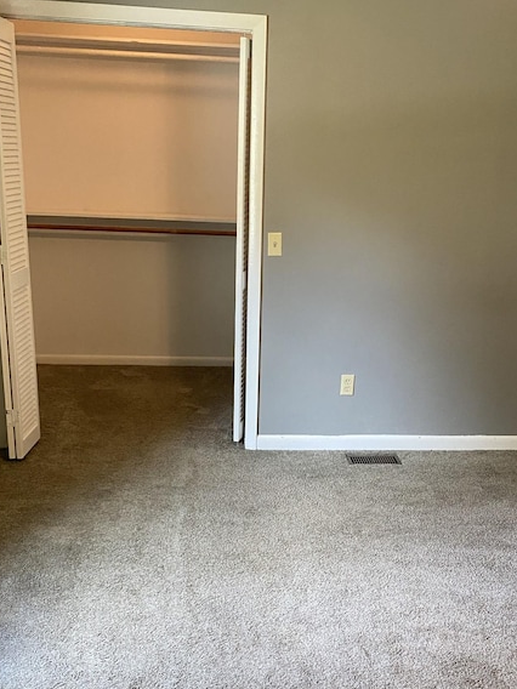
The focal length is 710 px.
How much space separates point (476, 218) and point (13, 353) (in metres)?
2.45

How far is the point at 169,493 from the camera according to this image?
3.37 meters

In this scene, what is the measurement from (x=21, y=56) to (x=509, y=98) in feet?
10.6

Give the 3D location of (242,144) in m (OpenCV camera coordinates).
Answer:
(-0.08, -0.97, 3.61)

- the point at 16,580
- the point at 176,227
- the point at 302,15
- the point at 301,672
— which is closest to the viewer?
the point at 301,672

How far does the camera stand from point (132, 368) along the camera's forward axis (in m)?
5.45

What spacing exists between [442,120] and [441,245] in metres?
0.61

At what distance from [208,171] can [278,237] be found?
1.79 meters

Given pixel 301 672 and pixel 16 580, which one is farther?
pixel 16 580

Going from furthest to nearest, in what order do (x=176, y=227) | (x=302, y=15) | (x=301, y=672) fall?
(x=176, y=227) > (x=302, y=15) > (x=301, y=672)

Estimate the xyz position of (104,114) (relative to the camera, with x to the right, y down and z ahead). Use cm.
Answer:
(-105, -157, 516)

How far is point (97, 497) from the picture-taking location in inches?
131

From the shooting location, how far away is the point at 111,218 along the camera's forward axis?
17.3 ft

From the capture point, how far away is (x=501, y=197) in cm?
370

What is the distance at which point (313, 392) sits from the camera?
12.7 ft

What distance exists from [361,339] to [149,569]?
1.73m

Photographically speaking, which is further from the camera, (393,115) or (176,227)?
(176,227)

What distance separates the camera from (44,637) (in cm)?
230

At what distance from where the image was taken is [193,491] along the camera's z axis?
3.39 m

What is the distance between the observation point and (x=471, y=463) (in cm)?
380

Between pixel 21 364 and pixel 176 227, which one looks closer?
pixel 21 364

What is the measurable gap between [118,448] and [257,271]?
4.03 ft

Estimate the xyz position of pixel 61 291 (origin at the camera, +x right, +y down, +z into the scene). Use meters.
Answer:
(-1.45, -0.38, 5.42)
